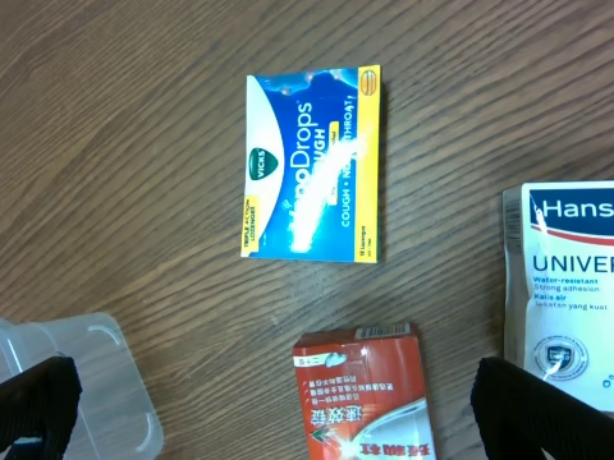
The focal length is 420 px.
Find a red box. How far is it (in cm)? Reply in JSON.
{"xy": [363, 396], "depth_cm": 22.6}
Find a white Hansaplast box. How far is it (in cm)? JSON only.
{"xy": [600, 294], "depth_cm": 18.6}
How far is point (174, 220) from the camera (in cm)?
30.2
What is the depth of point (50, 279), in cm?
33.6
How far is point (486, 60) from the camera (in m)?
0.239
